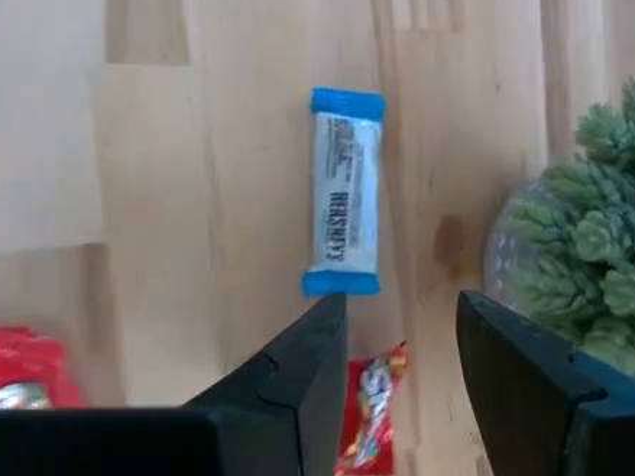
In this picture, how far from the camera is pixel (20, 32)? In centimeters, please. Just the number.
18.5

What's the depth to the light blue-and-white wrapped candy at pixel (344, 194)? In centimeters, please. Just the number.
20.1

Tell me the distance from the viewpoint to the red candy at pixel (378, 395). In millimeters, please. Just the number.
204

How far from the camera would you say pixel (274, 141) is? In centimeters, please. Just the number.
21.0

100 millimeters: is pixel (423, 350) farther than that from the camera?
Yes.

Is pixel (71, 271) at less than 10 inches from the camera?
Yes.

